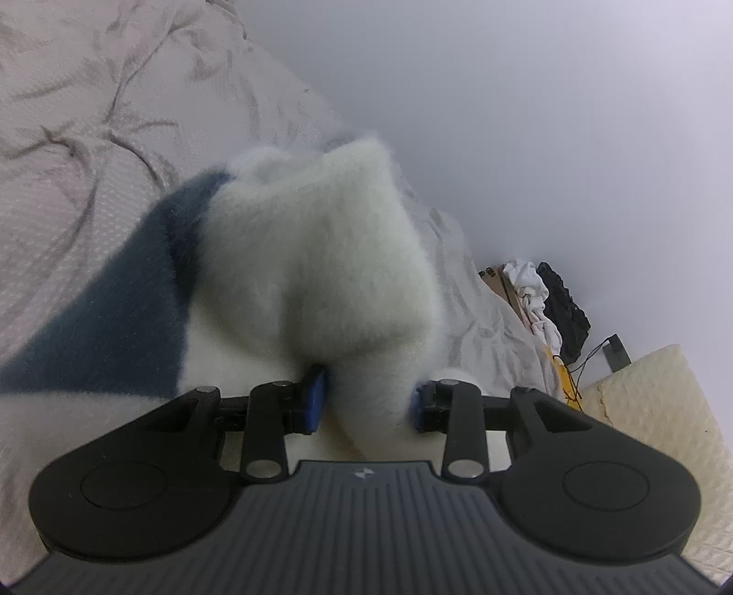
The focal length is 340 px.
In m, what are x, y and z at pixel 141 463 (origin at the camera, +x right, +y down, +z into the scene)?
(-0.046, 0.035, 0.053)

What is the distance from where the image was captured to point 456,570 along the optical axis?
1.41 inches

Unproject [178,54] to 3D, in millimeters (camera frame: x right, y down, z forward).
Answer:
(-228, -290, 296)

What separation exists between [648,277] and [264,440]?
5.251 feet

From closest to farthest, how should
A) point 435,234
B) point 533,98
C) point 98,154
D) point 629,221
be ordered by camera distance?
point 98,154 → point 435,234 → point 533,98 → point 629,221

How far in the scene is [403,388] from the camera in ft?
0.367

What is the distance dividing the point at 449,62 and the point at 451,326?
0.791 metres

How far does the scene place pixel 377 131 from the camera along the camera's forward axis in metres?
0.986

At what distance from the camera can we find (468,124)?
36.62 inches

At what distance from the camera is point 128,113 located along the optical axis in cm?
21.7

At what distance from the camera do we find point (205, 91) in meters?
0.326

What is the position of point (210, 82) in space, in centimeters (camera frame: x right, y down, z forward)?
(-19.5, -26.4, 34.0)

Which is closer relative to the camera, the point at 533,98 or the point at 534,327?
the point at 533,98

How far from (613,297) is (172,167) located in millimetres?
1561

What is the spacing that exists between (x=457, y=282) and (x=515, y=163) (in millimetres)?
616

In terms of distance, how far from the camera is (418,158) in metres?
1.023

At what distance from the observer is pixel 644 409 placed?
730mm

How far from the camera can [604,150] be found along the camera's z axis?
870 millimetres

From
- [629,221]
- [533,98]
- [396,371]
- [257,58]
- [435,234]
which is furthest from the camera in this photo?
[629,221]

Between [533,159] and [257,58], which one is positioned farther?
[533,159]

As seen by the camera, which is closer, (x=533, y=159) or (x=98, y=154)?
(x=98, y=154)

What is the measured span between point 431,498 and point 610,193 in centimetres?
131.7

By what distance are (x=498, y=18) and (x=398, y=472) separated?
43.78 inches
